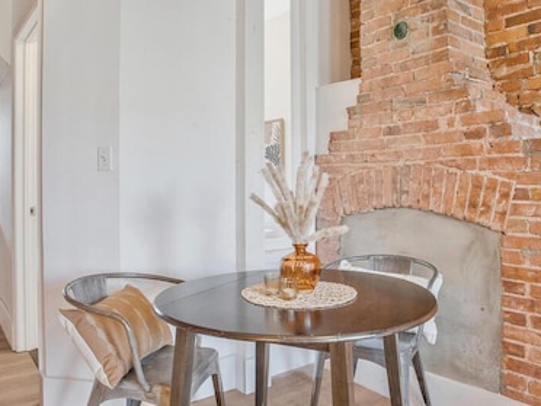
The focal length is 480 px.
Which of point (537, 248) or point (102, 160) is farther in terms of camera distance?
point (102, 160)

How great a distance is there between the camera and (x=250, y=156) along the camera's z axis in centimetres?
279

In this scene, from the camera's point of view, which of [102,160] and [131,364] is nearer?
[131,364]

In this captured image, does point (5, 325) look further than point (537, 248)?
Yes

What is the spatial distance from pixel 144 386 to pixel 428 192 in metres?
1.57

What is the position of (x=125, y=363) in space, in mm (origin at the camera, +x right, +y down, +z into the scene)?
(-519, 574, 1753)

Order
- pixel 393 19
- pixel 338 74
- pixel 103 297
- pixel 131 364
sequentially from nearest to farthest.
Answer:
pixel 131 364, pixel 103 297, pixel 393 19, pixel 338 74

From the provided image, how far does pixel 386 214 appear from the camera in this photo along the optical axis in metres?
2.64

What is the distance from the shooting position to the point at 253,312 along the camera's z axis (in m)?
1.55

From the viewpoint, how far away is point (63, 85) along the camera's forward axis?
2347mm

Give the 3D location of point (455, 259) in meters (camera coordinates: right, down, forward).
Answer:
(0.90, 0.27, 2.32)

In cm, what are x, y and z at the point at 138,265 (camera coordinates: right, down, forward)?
(-69, 33, 254)

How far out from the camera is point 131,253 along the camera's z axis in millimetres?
2518

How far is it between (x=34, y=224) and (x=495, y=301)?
2817 mm

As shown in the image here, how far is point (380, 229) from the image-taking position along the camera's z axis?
2667mm

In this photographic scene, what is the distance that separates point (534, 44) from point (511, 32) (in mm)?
149

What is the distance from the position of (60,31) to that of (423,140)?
1.87m

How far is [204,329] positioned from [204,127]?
1.55 m

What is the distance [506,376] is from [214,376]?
1.28 m

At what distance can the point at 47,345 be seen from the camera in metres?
2.42

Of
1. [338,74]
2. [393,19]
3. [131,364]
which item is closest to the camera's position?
[131,364]

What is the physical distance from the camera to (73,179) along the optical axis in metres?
2.38

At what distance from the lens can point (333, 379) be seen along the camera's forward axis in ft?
4.59
